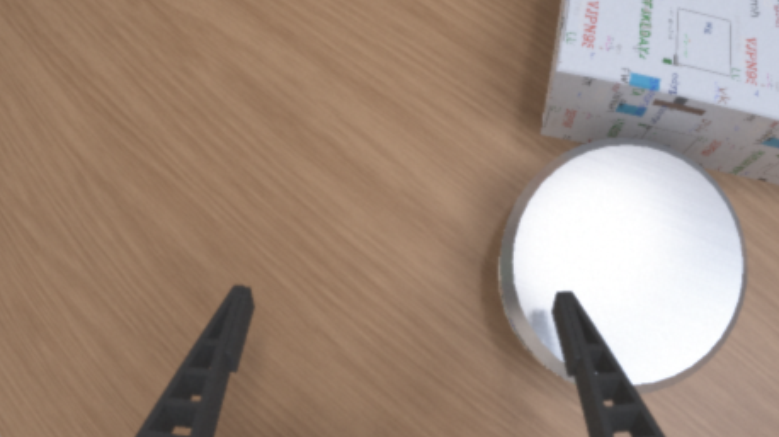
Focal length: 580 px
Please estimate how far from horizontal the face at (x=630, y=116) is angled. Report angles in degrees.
90°
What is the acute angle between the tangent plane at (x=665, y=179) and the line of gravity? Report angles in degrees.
90°
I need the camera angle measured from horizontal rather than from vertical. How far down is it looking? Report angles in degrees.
75°
